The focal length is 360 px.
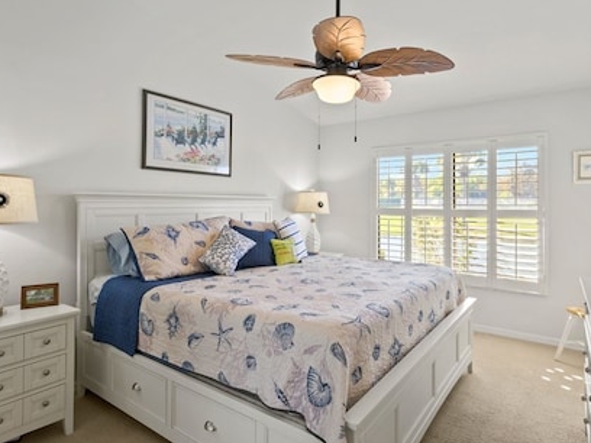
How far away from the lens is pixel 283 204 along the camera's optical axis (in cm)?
457

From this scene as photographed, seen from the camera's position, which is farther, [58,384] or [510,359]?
[510,359]

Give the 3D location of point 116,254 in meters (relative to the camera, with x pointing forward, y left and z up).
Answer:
(2.70, 1.30, -0.23)

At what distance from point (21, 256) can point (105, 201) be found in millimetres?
628

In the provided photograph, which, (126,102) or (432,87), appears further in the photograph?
(432,87)

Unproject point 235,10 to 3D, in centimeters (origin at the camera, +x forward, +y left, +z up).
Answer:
(287, 49, 172)

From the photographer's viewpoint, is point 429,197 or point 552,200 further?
point 429,197

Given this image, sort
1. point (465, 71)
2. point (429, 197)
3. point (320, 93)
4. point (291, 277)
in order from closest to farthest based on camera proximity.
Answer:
1. point (320, 93)
2. point (291, 277)
3. point (465, 71)
4. point (429, 197)

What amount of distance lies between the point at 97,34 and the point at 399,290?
9.59 ft

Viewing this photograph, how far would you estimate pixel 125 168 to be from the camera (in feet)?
9.94

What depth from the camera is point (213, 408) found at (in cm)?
186

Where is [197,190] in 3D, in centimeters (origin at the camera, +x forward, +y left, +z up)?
(356, 95, 31)

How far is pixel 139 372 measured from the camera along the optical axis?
7.37ft

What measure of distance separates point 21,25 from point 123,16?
77 cm

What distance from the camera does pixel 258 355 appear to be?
168 centimetres

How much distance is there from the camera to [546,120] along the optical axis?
11.3 ft

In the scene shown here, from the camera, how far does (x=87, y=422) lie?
2.38 m

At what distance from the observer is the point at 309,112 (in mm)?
4723

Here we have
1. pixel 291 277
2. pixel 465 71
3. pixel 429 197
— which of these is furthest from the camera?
pixel 429 197

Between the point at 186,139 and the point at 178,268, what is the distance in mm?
1356

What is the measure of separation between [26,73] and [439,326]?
3.27 meters

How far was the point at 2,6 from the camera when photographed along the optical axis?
231cm

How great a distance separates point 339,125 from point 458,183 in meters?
1.78
